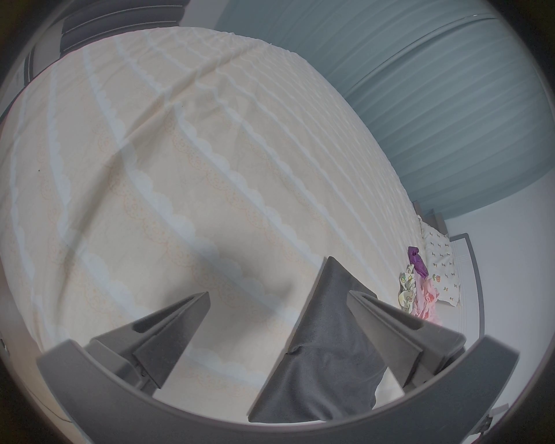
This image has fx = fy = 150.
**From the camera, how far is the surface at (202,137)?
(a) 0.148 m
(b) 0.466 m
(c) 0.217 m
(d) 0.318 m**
(a) 0.148 m

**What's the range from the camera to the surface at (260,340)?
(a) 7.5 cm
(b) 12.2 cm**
(b) 12.2 cm

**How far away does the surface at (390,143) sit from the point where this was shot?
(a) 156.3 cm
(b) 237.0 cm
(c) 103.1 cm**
(c) 103.1 cm

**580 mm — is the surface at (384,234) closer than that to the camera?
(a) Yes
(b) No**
(a) Yes

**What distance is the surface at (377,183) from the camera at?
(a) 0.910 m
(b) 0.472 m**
(b) 0.472 m

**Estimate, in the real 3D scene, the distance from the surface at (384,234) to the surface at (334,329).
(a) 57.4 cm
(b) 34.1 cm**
(b) 34.1 cm

